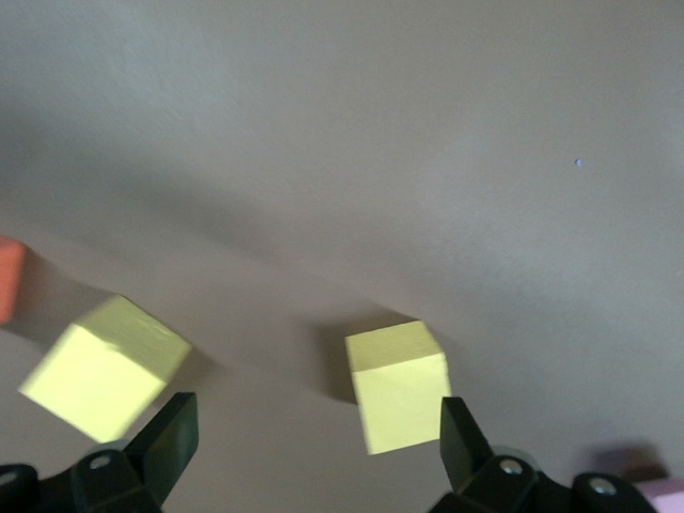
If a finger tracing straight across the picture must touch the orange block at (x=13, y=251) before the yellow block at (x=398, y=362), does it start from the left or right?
left
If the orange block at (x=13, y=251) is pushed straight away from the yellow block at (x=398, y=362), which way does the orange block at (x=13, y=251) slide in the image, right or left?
left
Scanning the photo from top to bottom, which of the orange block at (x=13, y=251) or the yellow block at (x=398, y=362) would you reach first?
the orange block
